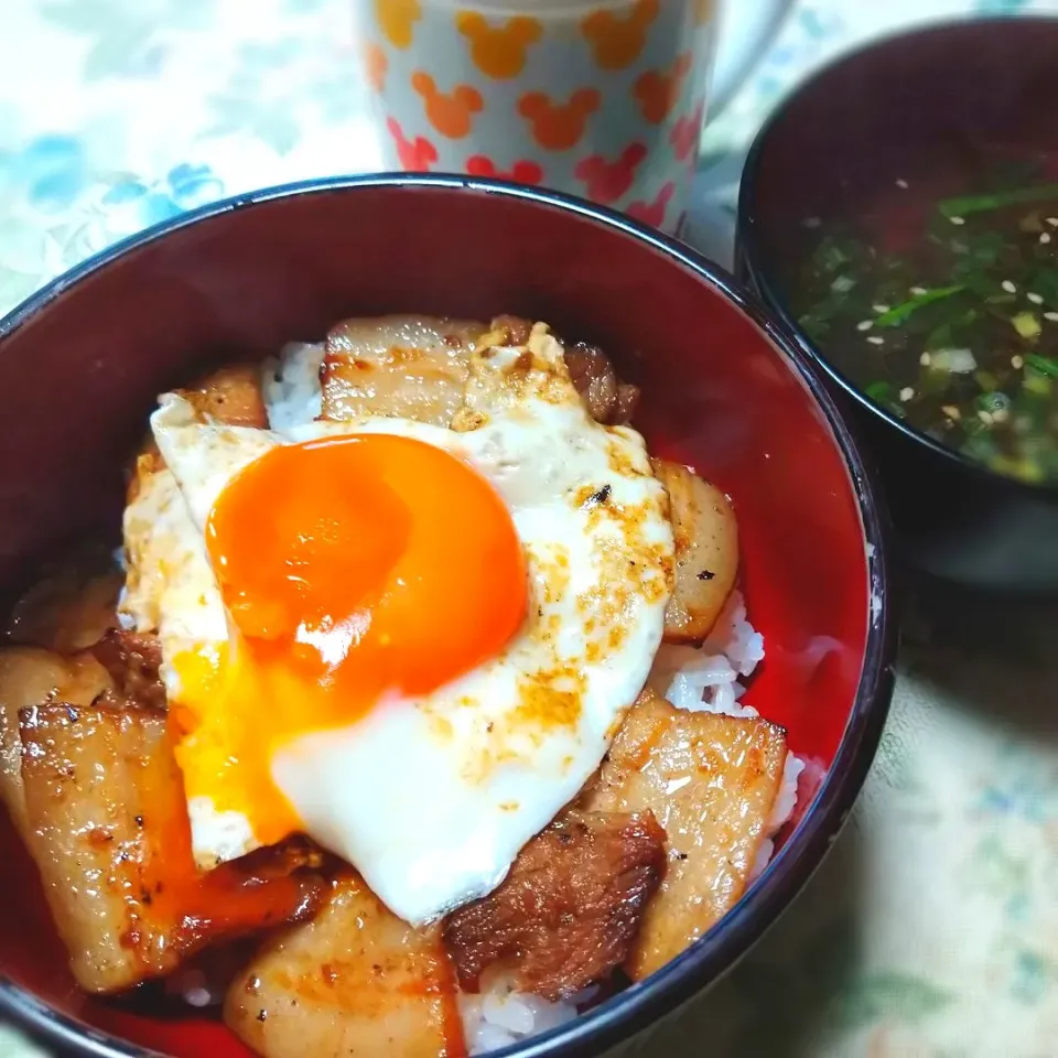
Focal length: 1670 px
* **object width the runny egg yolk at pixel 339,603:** 0.045 m
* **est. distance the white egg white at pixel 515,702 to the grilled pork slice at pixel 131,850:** 0.062 m
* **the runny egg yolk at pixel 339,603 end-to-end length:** 0.066 m
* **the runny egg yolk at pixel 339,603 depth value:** 0.257 m
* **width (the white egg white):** 0.085 m
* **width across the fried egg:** 0.087 m
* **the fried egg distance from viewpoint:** 0.256 m
